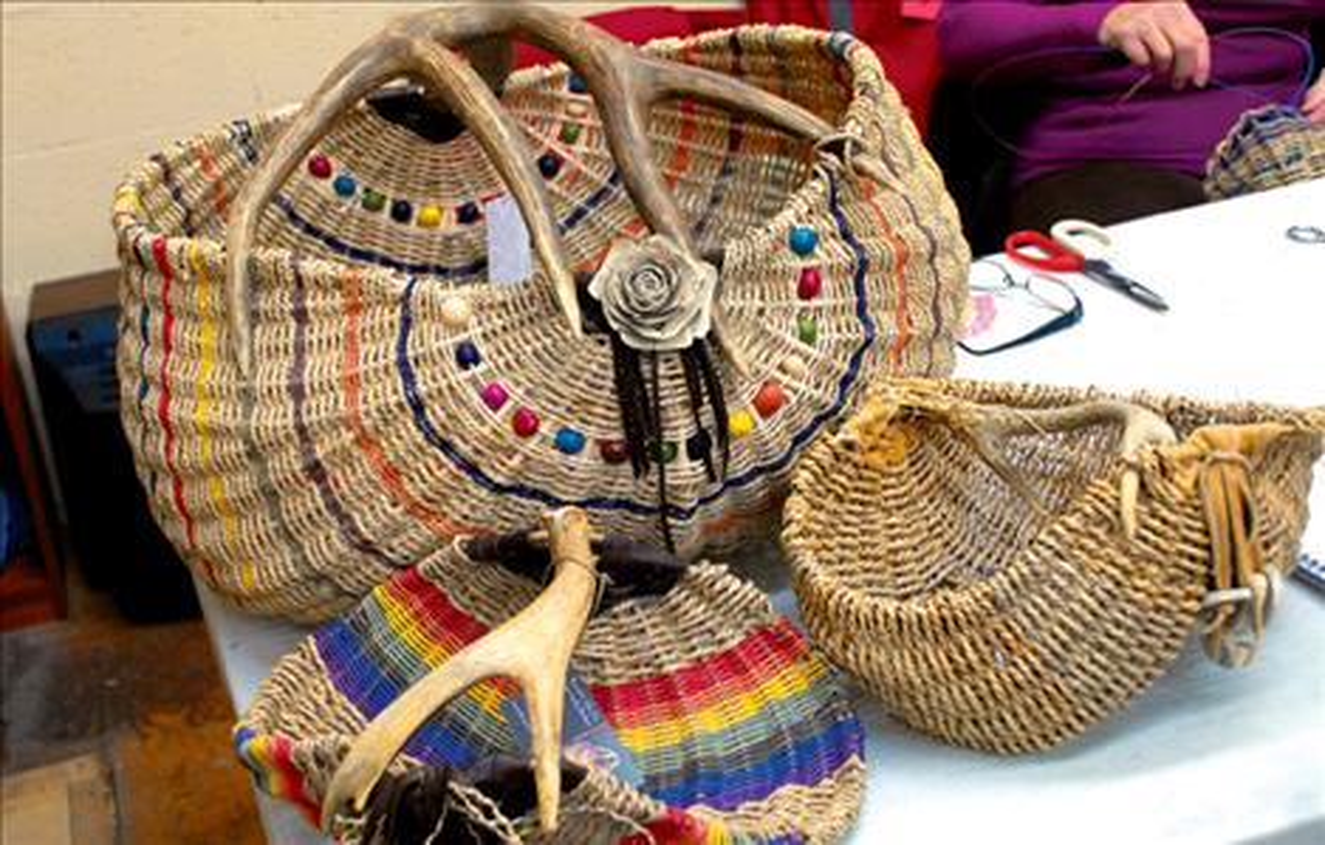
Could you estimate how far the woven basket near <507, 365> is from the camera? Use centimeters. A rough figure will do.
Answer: It's about 165 centimeters away.
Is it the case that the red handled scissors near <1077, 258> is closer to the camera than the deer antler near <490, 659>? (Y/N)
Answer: N
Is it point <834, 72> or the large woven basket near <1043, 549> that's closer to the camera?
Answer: Closer: the large woven basket near <1043, 549>
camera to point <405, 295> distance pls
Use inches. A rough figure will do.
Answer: Around 65 inches.
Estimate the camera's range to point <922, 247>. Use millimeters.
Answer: Its depth is about 1748 millimeters.
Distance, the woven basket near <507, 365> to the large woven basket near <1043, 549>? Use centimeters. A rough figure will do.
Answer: It's about 36 centimeters.
